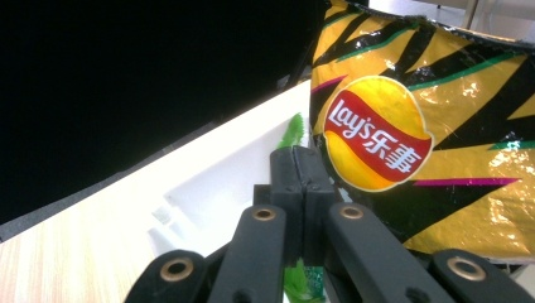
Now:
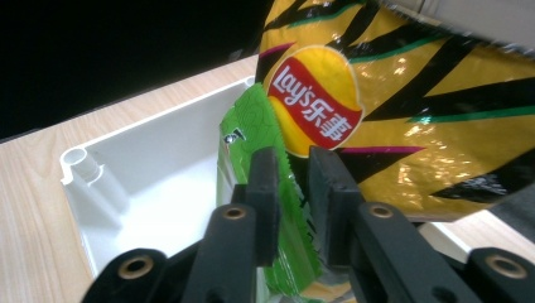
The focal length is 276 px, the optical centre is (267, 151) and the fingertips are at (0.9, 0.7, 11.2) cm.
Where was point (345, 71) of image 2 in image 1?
[405, 99]
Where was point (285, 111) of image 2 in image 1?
[345, 145]
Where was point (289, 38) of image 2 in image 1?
[340, 71]
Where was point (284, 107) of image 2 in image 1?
[343, 141]
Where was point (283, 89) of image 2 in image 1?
[339, 122]
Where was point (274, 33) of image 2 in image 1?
[323, 68]
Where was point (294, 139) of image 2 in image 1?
[359, 173]
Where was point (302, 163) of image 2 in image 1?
[369, 198]
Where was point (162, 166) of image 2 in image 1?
[226, 203]
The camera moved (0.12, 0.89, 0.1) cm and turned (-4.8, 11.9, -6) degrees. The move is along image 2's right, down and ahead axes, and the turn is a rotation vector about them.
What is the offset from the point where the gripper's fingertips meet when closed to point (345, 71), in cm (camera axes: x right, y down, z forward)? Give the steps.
Same point in image 1: (405, 99)
Lens distortion: small
Corrected for the turn = (405, 99) rotated by (4.8, -11.9, 6) degrees = (346, 91)
Shift in y = 91 - 71 = 20 px
Pixels from centre = 91 - 151 = -60 px
Depth = (focal length × move down - pixels from centre × move ahead) / shift = (276 × 0.89 - (-60) × 0.1) / 20 = (245.64 - (-6)) / 20 = 251.64 / 20 = 12.6 cm
Right of the camera = (x - centre x) × depth / focal length = (345 - 267) × 12.6 / 276 = 3.6 cm
Down from the camera = (y - centre y) × depth / focal length = (71 - 151) × 12.6 / 276 = -3.7 cm
Offset = (right, down, depth) - fingertips = (3.6, -3.7, 12.6) - (0.9, 0.7, 11.2) = (2.7, -4.4, 1.4) cm
If I closed now, would that point be between the fingertips? no
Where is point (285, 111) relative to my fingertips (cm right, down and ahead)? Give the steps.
Same point in image 1: (345, 145)
Lens distortion: small
Corrected for the turn = (345, 145) rotated by (4.8, -11.9, 6) degrees = (287, 127)
Shift in y = 127 - 111 = 16 px
Pixels from centre = 127 - 151 = -24 px
Depth = (focal length × move down - pixels from centre × move ahead) / shift = (276 × 0.89 - (-24) × 0.1) / 16 = (245.64 - (-2.4)) / 16 = 248.04 / 16 = 15.5 cm
Right of the camera = (x - centre x) × depth / focal length = (285 - 267) × 15.5 / 276 = 1.0 cm
Down from the camera = (y - centre y) × depth / focal length = (111 - 151) × 15.5 / 276 = -2.2 cm
Offset = (right, down, depth) - fingertips = (1.0, -2.2, 15.5) - (0.9, 0.7, 11.2) = (0.1, -2.9, 4.3) cm
If I closed now, would that point be between the fingertips? no
